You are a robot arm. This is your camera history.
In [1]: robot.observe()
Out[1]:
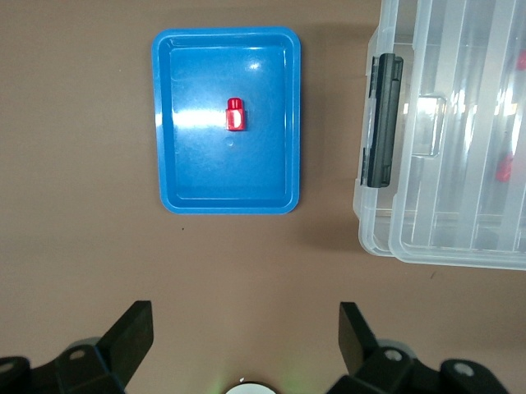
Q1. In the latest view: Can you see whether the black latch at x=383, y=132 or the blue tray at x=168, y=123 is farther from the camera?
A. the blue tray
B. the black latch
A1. A.

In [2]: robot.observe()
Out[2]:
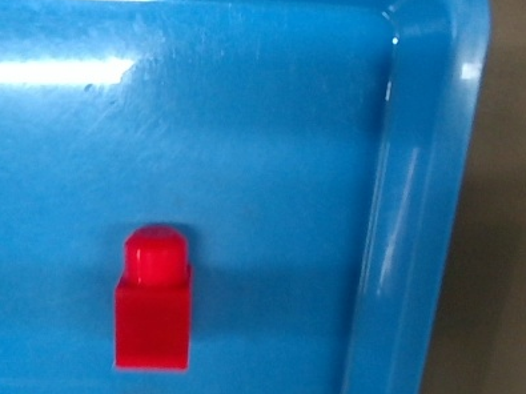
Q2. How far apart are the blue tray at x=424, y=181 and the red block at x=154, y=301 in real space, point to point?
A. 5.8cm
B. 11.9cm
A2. B.

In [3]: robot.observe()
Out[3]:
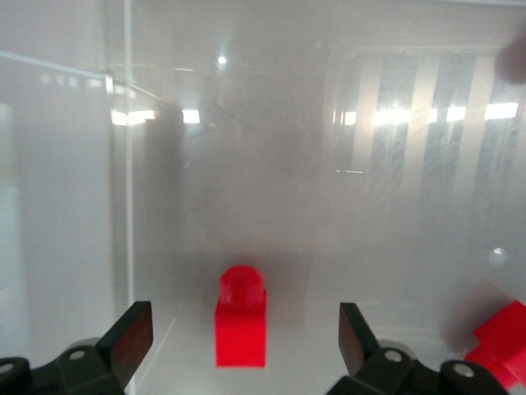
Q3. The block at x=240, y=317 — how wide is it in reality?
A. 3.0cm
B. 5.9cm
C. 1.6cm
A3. A.

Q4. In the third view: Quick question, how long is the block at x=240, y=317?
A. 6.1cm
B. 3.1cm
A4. A.

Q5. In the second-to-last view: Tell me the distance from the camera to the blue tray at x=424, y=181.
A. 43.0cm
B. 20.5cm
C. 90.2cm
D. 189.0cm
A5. B.

